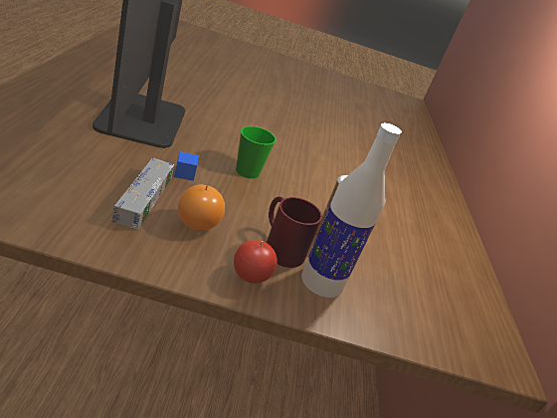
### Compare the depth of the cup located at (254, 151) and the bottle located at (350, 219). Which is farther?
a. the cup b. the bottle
a. the cup

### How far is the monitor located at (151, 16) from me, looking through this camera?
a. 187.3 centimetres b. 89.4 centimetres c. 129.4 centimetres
b. 89.4 centimetres

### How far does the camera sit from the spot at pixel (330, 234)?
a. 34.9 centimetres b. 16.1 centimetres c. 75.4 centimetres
c. 75.4 centimetres

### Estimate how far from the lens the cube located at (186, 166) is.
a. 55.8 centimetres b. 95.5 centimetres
b. 95.5 centimetres

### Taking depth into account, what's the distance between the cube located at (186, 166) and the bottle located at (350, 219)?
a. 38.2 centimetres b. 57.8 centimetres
a. 38.2 centimetres

